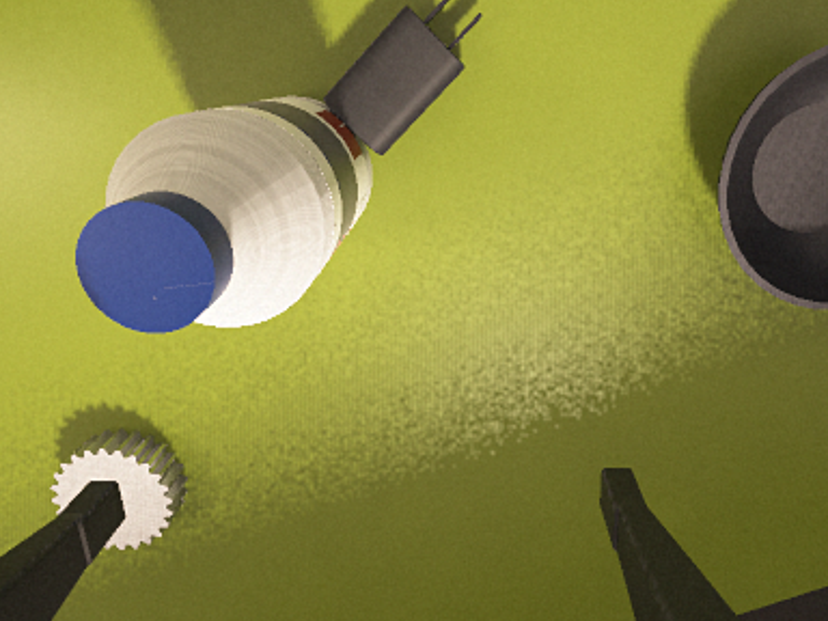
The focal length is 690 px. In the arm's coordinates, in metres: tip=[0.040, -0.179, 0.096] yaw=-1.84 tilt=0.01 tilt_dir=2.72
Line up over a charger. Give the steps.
Charger: at (395, 78)
Going straight down, the gripper lands at: (418, 268)
Gap right in the picture ~ -0.003 m
Gap up in the picture ~ 0.079 m
Picture right, in the arm's axes = (cos(yaw), sin(yaw)) = (cos(-1.84), sin(-1.84)) = (-0.266, -0.964)
Picture up, in the arm's axes = (-sin(yaw), cos(yaw)) = (0.964, -0.266)
Move = gap right * picture right + gap up * picture up = -0.003 * (-0.266, -0.964) + 0.079 * (0.964, -0.266) = (0.077, -0.018) m
New position = tip + move = (0.040, -0.179) + (0.077, -0.018) = (0.117, -0.197) m
Distance to move = sqrt(0.077**2 + (-0.018)**2) = 0.079 m
Already lined up (within 0.02 m)? 0.079 >= 0.02, so no
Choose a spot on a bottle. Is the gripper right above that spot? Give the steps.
Bottle: at (223, 214)
Going straight down, the gripper lands at: (418, 268)
Gap right in the picture ~ -0.036 m
Gap up in the picture ~ 0.050 m
Picture right, in the arm's axes = (cos(yaw), sin(yaw)) = (cos(-1.84), sin(-1.84)) = (-0.266, -0.964)
Picture up, in the arm's axes = (-sin(yaw), cos(yaw)) = (0.964, -0.266)
Move = gap right * picture right + gap up * picture up = -0.036 * (-0.266, -0.964) + 0.050 * (0.964, -0.266) = (0.058, 0.021) m
New position = tip + move = (0.040, -0.179) + (0.058, 0.021) = (0.098, -0.158) m
Distance to move = sqrt(0.058**2 + 0.021**2) = 0.062 m
Lined up (within 0.02 m)? 0.062 >= 0.02, so no
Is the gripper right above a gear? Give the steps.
Gear: at (136, 475)
Going straight down, the gripper lands at: (418, 268)
Gap right in the picture ~ -0.132 m
Gap up in the picture ~ -0.090 m
Picture right, in the arm's axes = (cos(yaw), sin(yaw)) = (cos(-1.84), sin(-1.84)) = (-0.266, -0.964)
Picture up, in the arm's axes = (-sin(yaw), cos(yaw)) = (0.964, -0.266)
Move = gap right * picture right + gap up * picture up = -0.132 * (-0.266, -0.964) + (-0.090) * (0.964, -0.266) = (-0.052, 0.151) m
New position = tip + move = (0.040, -0.179) + (-0.052, 0.151) = (-0.012, -0.028) m
Distance to move = sqrt((-0.052)**2 + 0.151**2) = 0.160 m
Lined up (within 0.02 m)? 0.160 >= 0.02, so no
